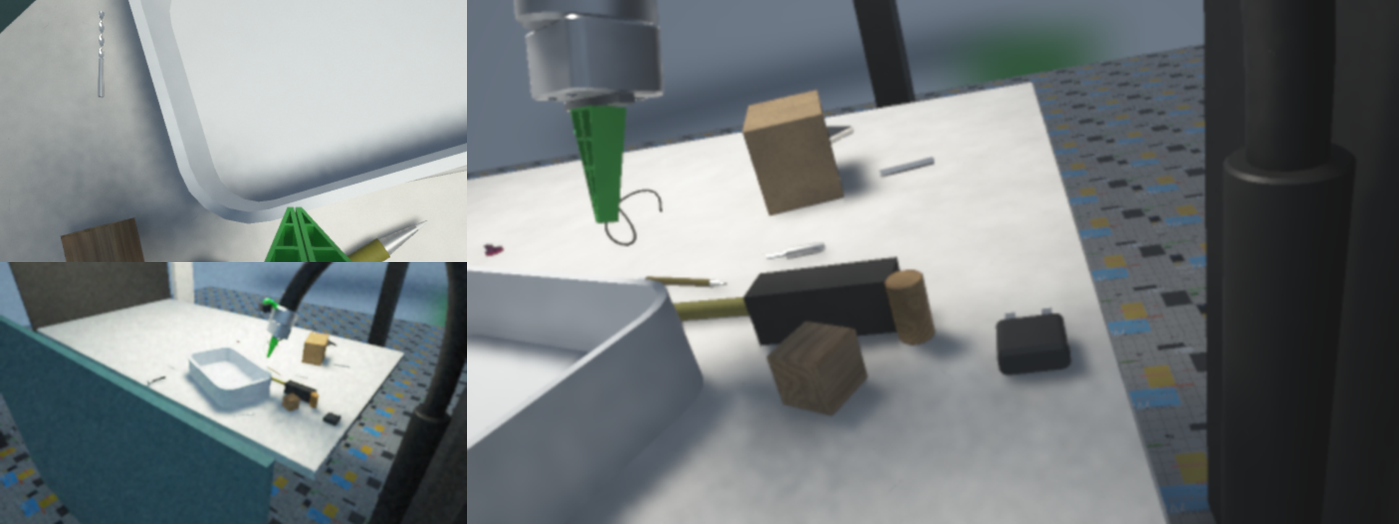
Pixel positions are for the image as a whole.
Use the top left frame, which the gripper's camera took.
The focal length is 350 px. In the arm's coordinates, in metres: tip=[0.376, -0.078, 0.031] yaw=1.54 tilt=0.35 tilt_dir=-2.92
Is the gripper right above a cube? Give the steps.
Cube: pixel (102, 253)
Where the gripper would land: (293, 209)
Error right in the image ≈ -0.118 m
Error up in the image ≈ -0.035 m
Image right, in the arm's axes = (cos(yaw), sin(yaw)) = (cos(1.54), sin(1.54)) = (0.031, 1.000)
Image up, in the arm's axes = (-sin(yaw), cos(yaw)) = (-1.000, 0.031)
Move = error right × image right + error up × image up = -0.118 × (0.031, 1.000) + (-0.035) × (-1.000, 0.031) = (0.031, -0.119) m
New position = tip + move = (0.376, -0.078) + (0.031, -0.119) = (0.407, -0.197) m
Distance to move = √(0.031² + (-0.119)²) = 0.123 m
Lined up (within 0.02 m)? 0.123 ≥ 0.02, so no
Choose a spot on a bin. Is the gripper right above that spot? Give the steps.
Bin: pixel (328, 38)
Where the gripper would land: (293, 209)
Error right in the image ≈ 0.023 m
Error up in the image ≈ 0.109 m
Image right, in the arm's axes = (cos(yaw), sin(yaw)) = (cos(1.54), sin(1.54)) = (0.031, 1.000)
Image up, in the arm's axes = (-sin(yaw), cos(yaw)) = (-1.000, 0.031)
Move = error right × image right + error up × image up = 0.023 × (0.031, 1.000) + 0.109 × (-1.000, 0.031) = (-0.108, 0.026) m
New position = tip + move = (0.376, -0.078) + (-0.108, 0.026) = (0.268, -0.052) m
Distance to move = √((-0.108)² + 0.026²) = 0.111 m
Lined up (within 0.02 m)? 0.111 ≥ 0.02, so no
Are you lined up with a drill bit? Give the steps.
Drill bit: pixel (100, 57)
Where the gripper would land: (293, 209)
Error right in the image ≈ -0.140 m
Error up in the image ≈ 0.101 m
Image right, in the arm's axes = (cos(yaw), sin(yaw)) = (cos(1.54), sin(1.54)) = (0.031, 1.000)
Image up, in the arm's axes = (-sin(yaw), cos(yaw)) = (-1.000, 0.031)
Move = error right × image right + error up × image up = -0.140 × (0.031, 1.000) + 0.101 × (-1.000, 0.031) = (-0.105, -0.137) m
New position = tip + move = (0.376, -0.078) + (-0.105, -0.137) = (0.271, -0.215) m
Distance to move = √((-0.105)² + (-0.137)²) = 0.173 m
Lined up (within 0.02 m)? 0.173 ≥ 0.02, so no
